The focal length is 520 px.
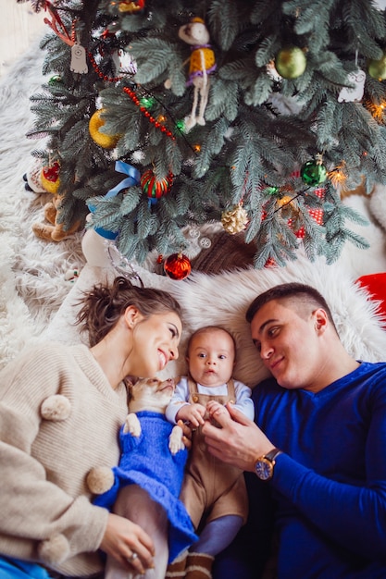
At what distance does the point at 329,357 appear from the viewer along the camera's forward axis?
145 cm

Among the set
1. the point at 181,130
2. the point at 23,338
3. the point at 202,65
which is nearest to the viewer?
the point at 202,65

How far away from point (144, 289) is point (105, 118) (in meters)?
0.49

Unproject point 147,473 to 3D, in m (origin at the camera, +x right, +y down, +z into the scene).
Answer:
(-0.11, 0.44, 1.24)

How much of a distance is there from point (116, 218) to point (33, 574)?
3.00 feet

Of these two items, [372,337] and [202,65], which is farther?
[372,337]

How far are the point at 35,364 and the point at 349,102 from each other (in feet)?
3.40

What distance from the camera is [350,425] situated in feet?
4.33

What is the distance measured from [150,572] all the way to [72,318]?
0.80 m

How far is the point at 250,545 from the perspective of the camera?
1.36 m

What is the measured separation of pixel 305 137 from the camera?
1430 millimetres

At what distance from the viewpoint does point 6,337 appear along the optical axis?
174cm

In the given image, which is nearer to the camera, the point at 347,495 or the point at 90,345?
the point at 347,495

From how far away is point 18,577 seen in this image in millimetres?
1066

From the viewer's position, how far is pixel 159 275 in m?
1.79

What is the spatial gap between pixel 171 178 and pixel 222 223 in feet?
0.66

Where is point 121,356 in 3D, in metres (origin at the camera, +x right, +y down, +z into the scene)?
(-0.19, 0.18, 1.37)

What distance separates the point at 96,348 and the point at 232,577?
2.15 feet

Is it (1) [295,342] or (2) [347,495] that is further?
(1) [295,342]

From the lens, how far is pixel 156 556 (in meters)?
1.17

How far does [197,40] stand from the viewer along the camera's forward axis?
44.8 inches

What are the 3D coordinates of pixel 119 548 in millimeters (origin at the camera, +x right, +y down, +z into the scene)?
(-155, 550, 1106)

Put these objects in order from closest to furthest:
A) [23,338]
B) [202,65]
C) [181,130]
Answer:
[202,65]
[181,130]
[23,338]
